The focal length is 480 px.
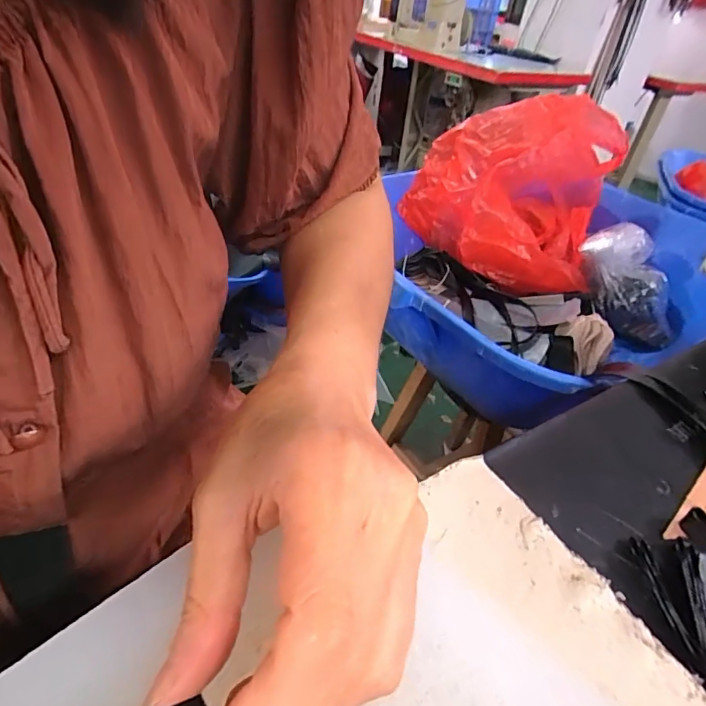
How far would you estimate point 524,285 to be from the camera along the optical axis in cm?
76.3

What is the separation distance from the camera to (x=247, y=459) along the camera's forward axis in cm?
15.2

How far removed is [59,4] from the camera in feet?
0.475

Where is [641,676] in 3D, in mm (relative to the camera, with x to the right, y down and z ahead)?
(110, 124, 183)

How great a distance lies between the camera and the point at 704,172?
1.395 metres

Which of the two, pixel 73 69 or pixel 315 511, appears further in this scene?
pixel 73 69

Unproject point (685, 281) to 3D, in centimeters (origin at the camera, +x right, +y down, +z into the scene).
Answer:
(57.3, -12.3, 82.3)

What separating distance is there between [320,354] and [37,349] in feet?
0.342

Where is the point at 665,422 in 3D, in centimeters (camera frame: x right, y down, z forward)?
(22.1, 4.9, 33.8)

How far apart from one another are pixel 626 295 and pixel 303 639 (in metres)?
0.798

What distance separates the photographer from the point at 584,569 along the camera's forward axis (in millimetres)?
214

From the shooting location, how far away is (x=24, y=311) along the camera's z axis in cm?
16.4

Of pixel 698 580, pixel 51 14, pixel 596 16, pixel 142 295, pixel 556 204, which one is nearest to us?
pixel 51 14

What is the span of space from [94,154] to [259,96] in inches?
3.56

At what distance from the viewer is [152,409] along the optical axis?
230 millimetres

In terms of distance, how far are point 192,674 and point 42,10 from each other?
0.196 metres

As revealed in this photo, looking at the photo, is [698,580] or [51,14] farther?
[698,580]

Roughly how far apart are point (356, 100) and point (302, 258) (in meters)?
0.099

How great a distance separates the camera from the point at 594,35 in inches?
76.63

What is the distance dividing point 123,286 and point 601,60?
7.971ft

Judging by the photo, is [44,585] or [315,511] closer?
[315,511]

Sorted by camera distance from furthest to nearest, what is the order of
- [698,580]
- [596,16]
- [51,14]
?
1. [596,16]
2. [698,580]
3. [51,14]

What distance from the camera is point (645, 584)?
9.47 inches
